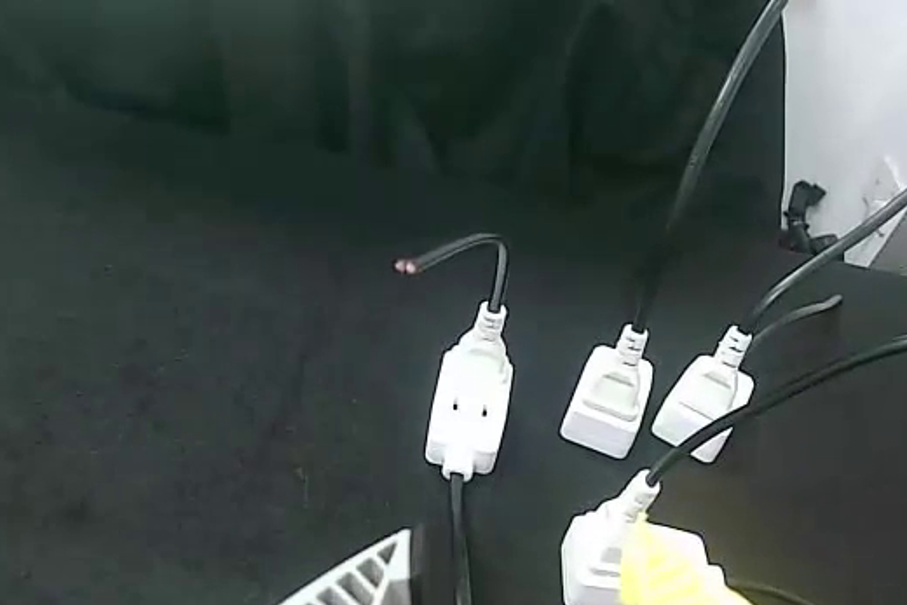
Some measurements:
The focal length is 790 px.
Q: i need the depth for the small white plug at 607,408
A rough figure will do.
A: 12in
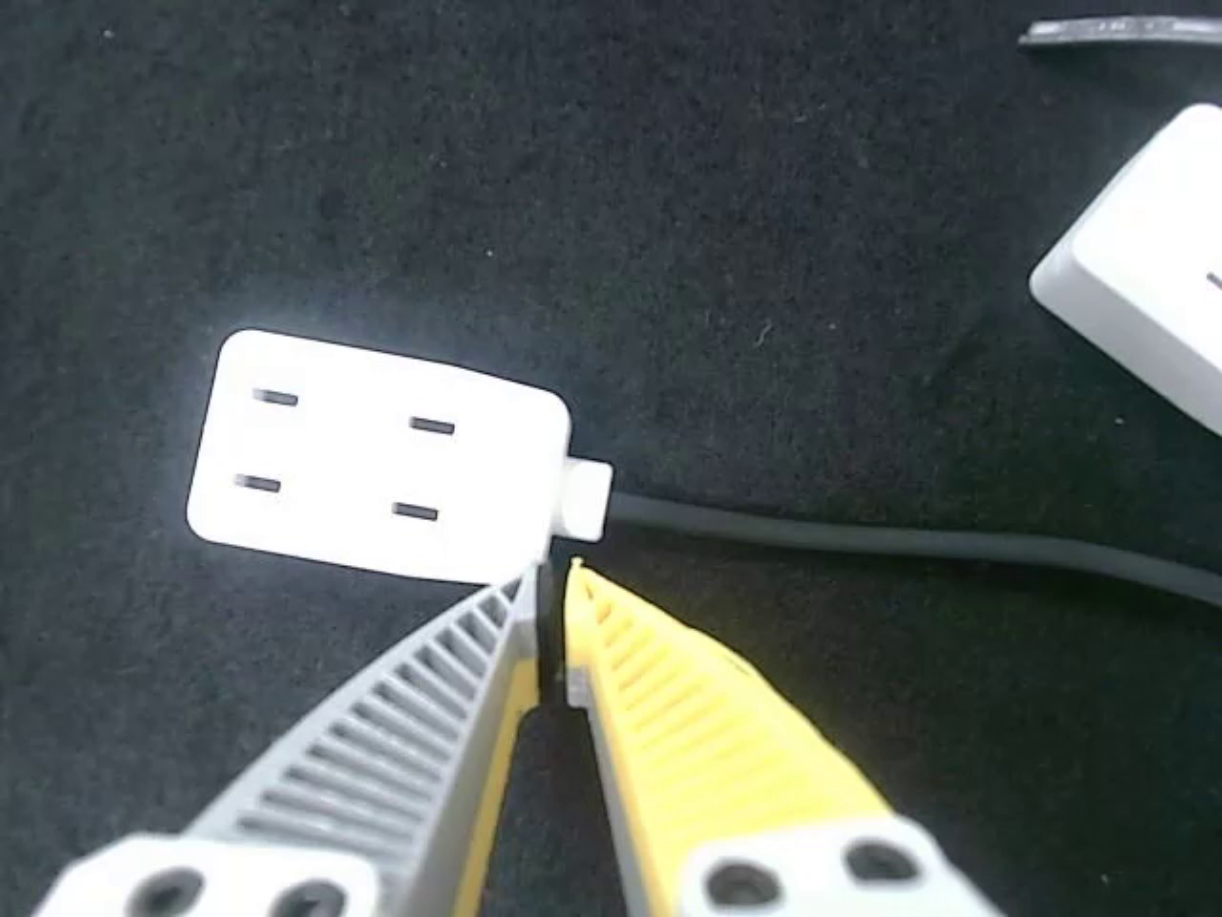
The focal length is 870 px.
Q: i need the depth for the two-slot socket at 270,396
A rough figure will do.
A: 5in
